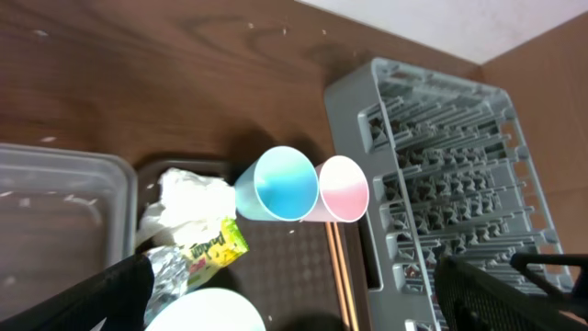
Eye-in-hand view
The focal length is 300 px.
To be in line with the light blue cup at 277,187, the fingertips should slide 2.3 centimetres left.
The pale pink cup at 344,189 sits 28.2 centimetres from the gripper's fingertips.
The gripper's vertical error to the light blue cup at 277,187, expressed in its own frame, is 10.6 centimetres down.
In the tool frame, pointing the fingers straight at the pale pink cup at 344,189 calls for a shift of 5.9 centimetres right and 11.8 centimetres down.
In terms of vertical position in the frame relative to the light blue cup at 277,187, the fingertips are further down.
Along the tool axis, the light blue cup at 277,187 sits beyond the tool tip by 23.6 centimetres.
